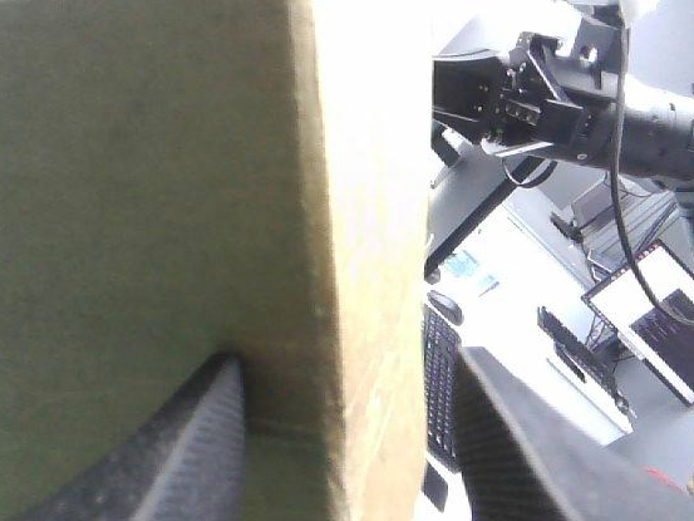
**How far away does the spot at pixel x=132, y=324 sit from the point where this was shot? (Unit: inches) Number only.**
4.8

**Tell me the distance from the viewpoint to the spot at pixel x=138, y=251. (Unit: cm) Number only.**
11.3

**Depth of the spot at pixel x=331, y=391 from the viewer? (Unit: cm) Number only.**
11.8

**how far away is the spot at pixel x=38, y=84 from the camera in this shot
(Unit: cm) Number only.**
10.4

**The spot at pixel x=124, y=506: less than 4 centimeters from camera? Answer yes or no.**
no

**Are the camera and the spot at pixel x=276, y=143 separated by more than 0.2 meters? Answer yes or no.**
no

